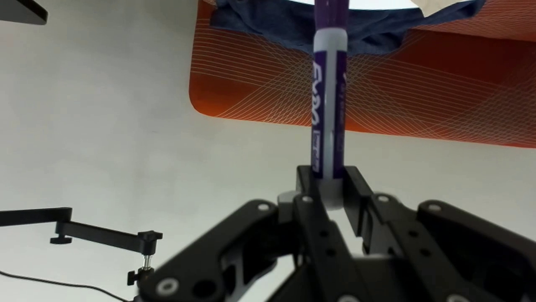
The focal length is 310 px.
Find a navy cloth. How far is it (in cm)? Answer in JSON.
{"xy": [278, 19], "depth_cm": 85.3}
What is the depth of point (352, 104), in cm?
104.6
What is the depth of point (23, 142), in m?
1.116
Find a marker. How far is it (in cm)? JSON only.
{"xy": [330, 44], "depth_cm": 16.3}
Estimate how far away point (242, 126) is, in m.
1.152
